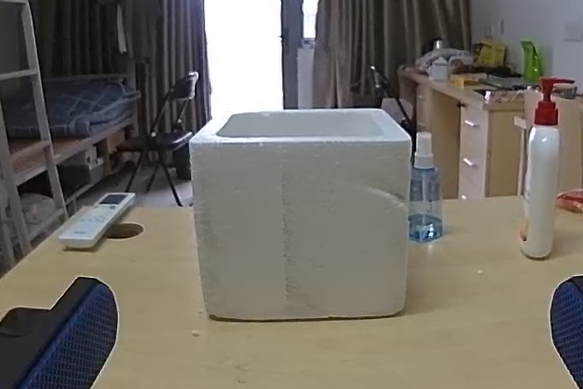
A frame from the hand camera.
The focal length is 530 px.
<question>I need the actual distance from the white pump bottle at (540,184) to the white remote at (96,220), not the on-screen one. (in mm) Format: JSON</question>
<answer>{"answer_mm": 534}</answer>
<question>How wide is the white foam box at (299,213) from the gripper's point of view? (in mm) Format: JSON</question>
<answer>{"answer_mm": 174}</answer>
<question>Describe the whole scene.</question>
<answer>A light wooden table fills the foreground, holding a white open-topped box, a remote and two bottles, with dark blue textured gripper fingers at the lower corners. Behind it is a room with a bed and ladder on the left, folding chairs, and a cluttered desk with drawers on the right. Bright light comes in between dark curtains at the back.</answer>
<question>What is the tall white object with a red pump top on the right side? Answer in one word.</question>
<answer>Bottle</answer>
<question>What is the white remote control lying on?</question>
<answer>The wooden table</answer>
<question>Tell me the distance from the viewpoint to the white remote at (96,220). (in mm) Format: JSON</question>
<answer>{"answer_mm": 618}</answer>
